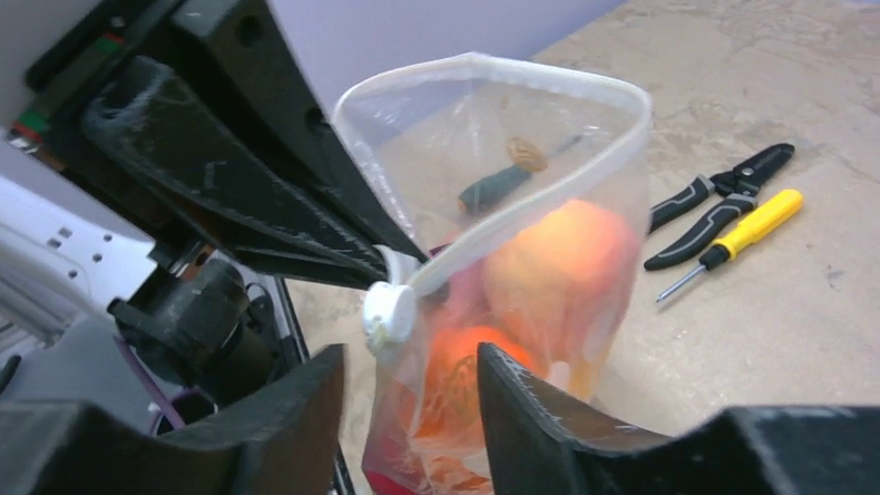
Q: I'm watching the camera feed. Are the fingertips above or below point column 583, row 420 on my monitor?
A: above
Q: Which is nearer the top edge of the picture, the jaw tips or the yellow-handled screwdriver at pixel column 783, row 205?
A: the yellow-handled screwdriver at pixel column 783, row 205
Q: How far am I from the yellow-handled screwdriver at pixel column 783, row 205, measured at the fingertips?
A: about 0.367 meters
